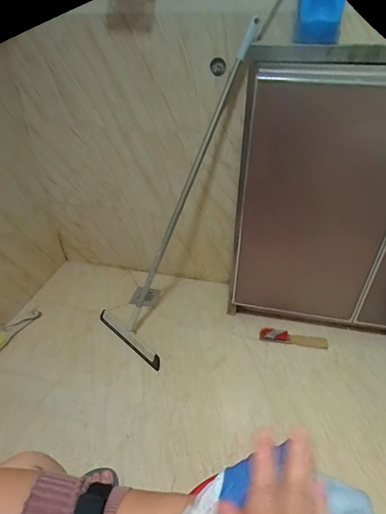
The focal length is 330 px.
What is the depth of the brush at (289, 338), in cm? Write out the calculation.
Opposite edges: (259, 333), (328, 343)
Physical span across the line of sight ≈ 22.7 cm
Span in pixels = √((328 - 259)² + (343 - 333)²) = 70 px
Distance from the camera = focal length · physical span / span in pixels = 330 · 22.7 / 70 = 107.0 cm
